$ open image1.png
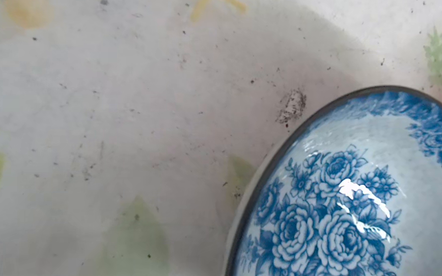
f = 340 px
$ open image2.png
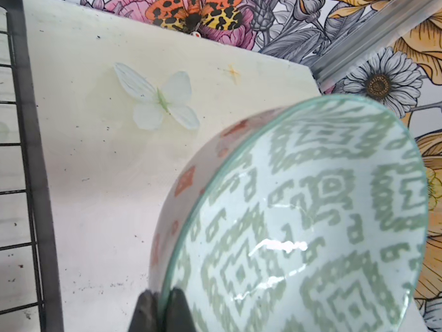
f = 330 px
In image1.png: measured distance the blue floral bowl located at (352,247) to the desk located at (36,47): 142mm.
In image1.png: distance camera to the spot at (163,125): 140mm.
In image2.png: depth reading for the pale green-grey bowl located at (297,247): 162mm.
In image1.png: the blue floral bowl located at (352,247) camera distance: 150mm.
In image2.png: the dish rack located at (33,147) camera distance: 201mm.
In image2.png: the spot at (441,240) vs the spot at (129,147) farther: The spot at (441,240).
